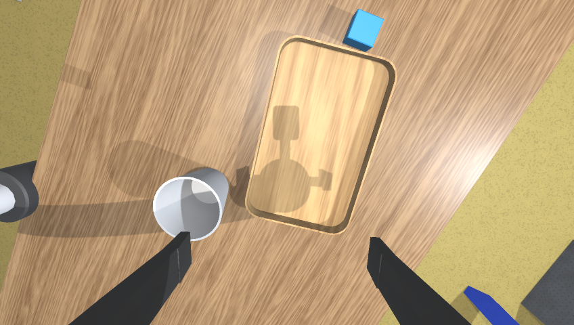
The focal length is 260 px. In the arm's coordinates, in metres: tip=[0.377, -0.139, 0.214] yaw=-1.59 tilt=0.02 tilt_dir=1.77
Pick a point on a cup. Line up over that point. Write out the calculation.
Cup: pixel (192, 203)
Going straight down, the gripper lands at: (287, 153)
Gap right in the picture ≈ -0.149 m
Gap up in the picture ≈ -0.084 m
Picture right, in the arm's axes = (cos(yaw), sin(yaw)) = (cos(-1.59), sin(-1.59)) = (-0.019, -1.000)
Picture up, in the arm's axes = (-sin(yaw), cos(yaw)) = (1.000, -0.019)
Move = gap right × picture right + gap up × picture up = -0.149 × (-0.019, -1.000) + (-0.084) × (1.000, -0.019) = (-0.081, 0.151) m
Target = tip + move = (0.377, -0.139) + (-0.081, 0.151) = (0.296, 0.012) m
Length of the move = √((-0.081)² + 0.151²) = 0.171 m
Lined up already (within 0.02 m)? 0.171 ≥ 0.02, so no
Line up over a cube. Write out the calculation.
Cube: pixel (363, 30)
Going straight down, the gripper lands at: (287, 153)
Gap right in the picture ≈ 0.094 m
Gap up in the picture ≈ 0.176 m
Picture right, in the arm's axes = (cos(yaw), sin(yaw)) = (cos(-1.59), sin(-1.59)) = (-0.019, -1.000)
Picture up, in the arm's axes = (-sin(yaw), cos(yaw)) = (1.000, -0.019)
Move = gap right × picture right + gap up × picture up = 0.094 × (-0.019, -1.000) + 0.176 × (1.000, -0.019) = (0.174, -0.097) m
Target = tip + move = (0.377, -0.139) + (0.174, -0.097) = (0.551, -0.236) m
Length of the move = √(0.174² + (-0.097)²) = 0.199 m
Lined up already (within 0.02 m)? 0.199 ≥ 0.02, so no
